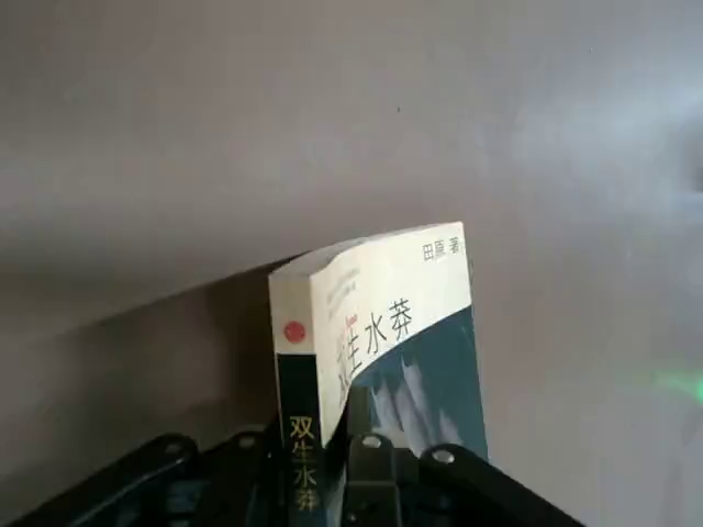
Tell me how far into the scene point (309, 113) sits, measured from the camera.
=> Depth: 19.0 centimetres.
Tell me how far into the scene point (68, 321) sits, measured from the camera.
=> Depth: 13.0 centimetres.
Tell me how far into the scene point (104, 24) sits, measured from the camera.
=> Depth: 13.7 centimetres.
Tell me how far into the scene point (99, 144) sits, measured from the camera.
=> Depth: 13.6 centimetres.
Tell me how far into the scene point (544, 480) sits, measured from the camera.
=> Depth: 33.7 centimetres.
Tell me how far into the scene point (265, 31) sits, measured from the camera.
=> Depth: 17.5 centimetres.
